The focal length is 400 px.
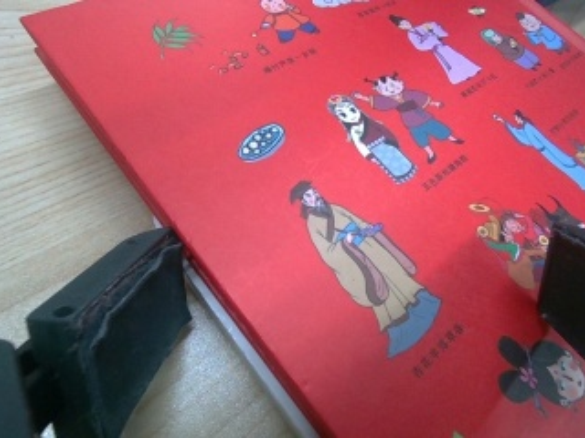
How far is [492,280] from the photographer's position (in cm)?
8.5

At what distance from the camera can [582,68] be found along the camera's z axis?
135 millimetres

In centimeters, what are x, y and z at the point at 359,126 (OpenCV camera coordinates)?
(1.7, -2.4, 10.1)

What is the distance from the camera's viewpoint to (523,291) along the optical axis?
8.5 centimetres

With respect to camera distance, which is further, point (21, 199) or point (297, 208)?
point (21, 199)

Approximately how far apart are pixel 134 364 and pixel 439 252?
6.5cm

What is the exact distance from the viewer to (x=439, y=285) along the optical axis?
8.3 centimetres

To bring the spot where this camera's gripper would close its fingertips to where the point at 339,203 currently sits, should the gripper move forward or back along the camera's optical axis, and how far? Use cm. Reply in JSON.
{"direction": "back", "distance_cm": 2.3}

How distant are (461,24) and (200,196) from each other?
114 millimetres

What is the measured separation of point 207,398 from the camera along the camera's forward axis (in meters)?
0.095

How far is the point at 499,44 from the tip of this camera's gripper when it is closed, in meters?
0.090

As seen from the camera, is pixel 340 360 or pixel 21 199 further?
pixel 21 199

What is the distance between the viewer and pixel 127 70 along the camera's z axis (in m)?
0.100

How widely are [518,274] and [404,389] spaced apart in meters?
0.039

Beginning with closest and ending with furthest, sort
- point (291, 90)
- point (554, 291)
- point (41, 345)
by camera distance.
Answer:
point (41, 345)
point (554, 291)
point (291, 90)

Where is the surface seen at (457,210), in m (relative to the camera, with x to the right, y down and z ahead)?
(0.040, -0.002, 0.093)

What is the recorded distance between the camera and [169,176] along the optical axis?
0.287ft

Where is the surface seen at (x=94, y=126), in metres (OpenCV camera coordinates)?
(-0.047, -0.022, 0.097)

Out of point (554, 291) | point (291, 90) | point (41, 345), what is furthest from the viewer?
point (291, 90)

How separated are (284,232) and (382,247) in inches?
0.85

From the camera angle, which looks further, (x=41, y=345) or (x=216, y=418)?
(x=216, y=418)

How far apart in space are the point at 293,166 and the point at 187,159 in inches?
0.93

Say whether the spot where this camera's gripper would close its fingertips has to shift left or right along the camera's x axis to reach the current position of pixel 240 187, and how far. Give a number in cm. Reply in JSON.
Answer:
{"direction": "left", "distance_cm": 2.8}

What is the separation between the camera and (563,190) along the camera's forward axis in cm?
10.1

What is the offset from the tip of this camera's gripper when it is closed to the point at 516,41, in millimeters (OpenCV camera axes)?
(63, -71, 24)

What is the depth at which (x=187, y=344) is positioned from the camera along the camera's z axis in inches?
3.93

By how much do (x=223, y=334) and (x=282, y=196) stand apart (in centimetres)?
4.0
